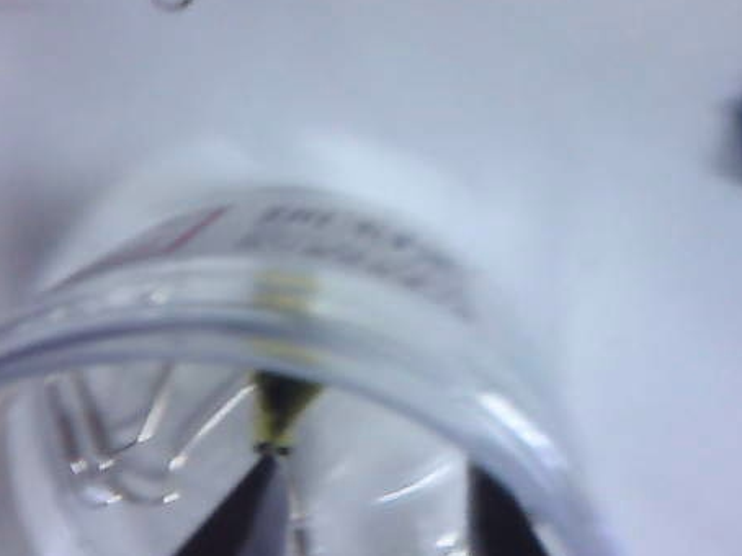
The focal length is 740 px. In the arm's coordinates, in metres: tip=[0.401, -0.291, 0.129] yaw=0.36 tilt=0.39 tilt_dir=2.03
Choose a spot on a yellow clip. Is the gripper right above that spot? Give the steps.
Yellow clip: at (283, 411)
Where the gripper would land: (406, 366)
Error right in the image ≈ -0.023 m
Error up in the image ≈ -0.012 m
Image right, in the arm's axes = (cos(yaw), sin(yaw)) = (cos(0.36), sin(0.36)) = (0.936, 0.352)
Image up, in the arm's axes = (-sin(yaw), cos(yaw)) = (-0.352, 0.936)
Move = error right × image right + error up × image up = -0.023 × (0.936, 0.352) + (-0.012) × (-0.352, 0.936) = (-0.017, -0.019) m
New position = tip + move = (0.401, -0.291) + (-0.017, -0.019) = (0.384, -0.310) m
Distance to move = √((-0.017)² + (-0.019)²) = 0.025 m
Lined up (within 0.02 m)? 0.025 ≥ 0.02, so no
